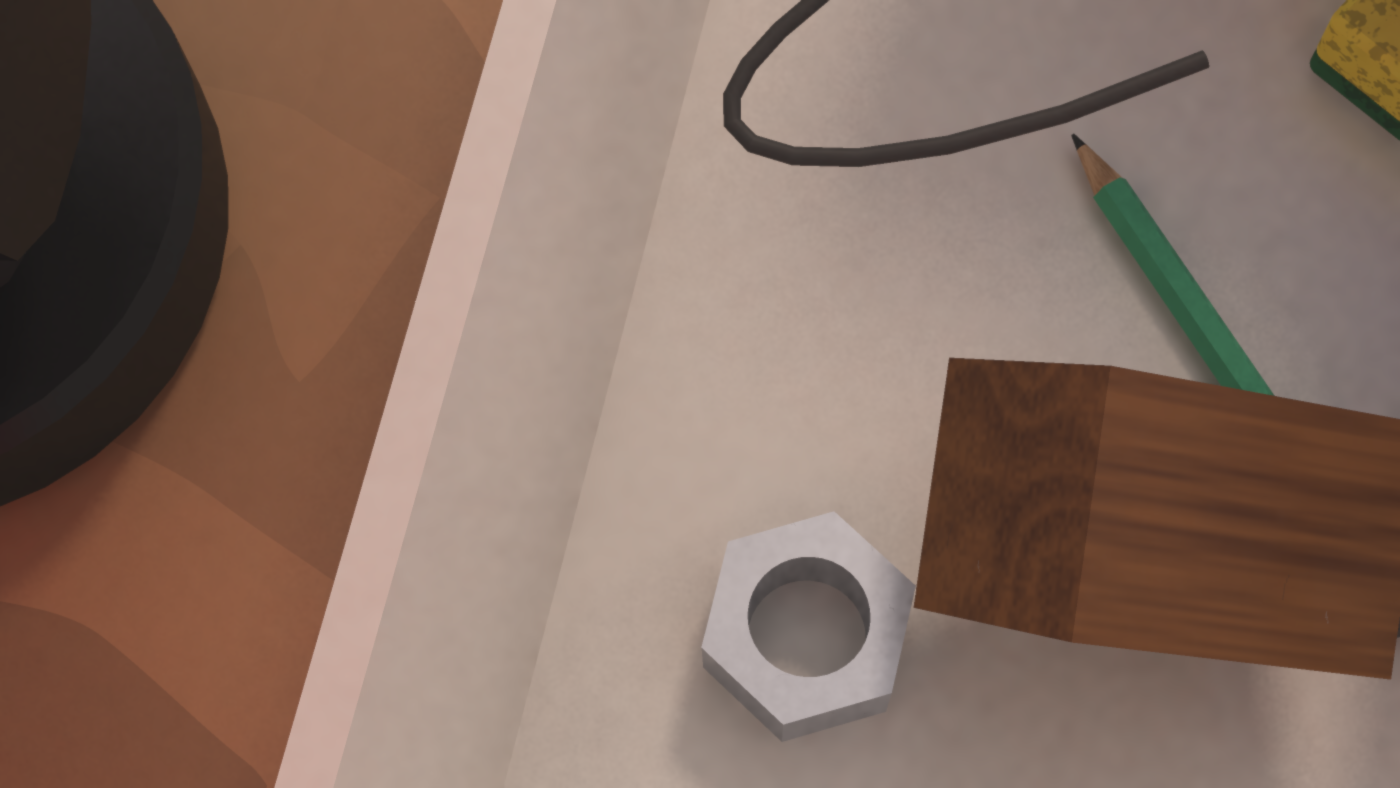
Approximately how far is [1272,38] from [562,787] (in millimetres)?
227

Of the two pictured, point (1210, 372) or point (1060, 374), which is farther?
point (1210, 372)

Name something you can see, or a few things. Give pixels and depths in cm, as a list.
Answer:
- block (1164, 516): 42.6 cm

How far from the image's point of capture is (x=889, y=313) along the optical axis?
0.52 m

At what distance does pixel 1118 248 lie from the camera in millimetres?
524

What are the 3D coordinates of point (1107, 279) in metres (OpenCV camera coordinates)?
(0.088, -0.025, 0.522)

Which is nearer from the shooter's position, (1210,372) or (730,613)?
(730,613)

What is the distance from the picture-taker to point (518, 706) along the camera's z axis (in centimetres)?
48.6

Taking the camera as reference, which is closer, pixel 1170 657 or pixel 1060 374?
pixel 1060 374

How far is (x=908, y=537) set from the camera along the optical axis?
1.656ft

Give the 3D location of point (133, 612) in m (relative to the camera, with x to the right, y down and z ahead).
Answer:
(-0.119, 0.046, 0.506)

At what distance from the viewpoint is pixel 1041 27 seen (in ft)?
1.77

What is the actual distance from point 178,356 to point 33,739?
85 millimetres

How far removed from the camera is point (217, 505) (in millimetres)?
513

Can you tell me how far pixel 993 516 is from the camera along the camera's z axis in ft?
1.45

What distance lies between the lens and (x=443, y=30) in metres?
0.55

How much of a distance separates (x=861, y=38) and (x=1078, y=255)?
0.228 ft

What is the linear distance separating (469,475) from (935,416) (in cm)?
16.3
